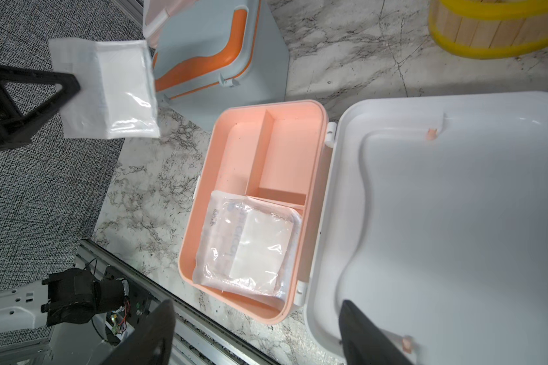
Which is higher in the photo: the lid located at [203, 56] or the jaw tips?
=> the lid located at [203, 56]
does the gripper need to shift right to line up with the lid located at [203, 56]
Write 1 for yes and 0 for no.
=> 0
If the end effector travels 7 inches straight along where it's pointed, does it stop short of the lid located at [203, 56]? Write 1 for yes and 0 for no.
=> 1
